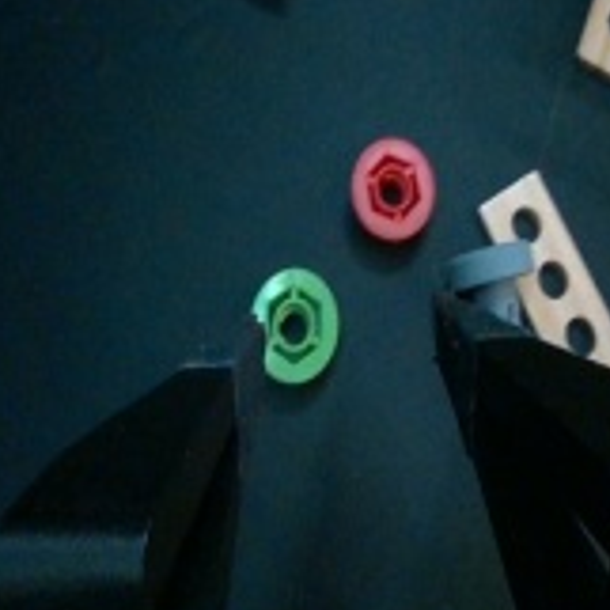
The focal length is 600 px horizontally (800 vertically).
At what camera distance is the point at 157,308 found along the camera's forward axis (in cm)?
22.0

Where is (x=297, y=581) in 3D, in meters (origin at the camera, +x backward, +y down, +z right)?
(-0.202, 0.068, -0.002)

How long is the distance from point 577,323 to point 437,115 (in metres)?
0.078

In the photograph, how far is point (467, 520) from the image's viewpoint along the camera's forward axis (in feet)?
0.662

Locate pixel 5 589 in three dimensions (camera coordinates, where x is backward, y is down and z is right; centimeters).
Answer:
(-7.3, 2.5, -3.5)

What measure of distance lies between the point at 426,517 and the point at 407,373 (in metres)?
0.037

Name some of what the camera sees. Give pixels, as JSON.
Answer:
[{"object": "red nut", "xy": [392, 191]}, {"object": "green nut", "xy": [297, 327]}]

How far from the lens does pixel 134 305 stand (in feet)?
0.724

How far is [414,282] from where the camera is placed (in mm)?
216

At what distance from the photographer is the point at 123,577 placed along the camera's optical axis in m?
0.072

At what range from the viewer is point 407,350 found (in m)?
0.212

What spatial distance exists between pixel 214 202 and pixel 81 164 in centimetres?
5.3

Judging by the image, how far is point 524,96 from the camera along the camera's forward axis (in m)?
0.224

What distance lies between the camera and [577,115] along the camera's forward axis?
0.222 meters
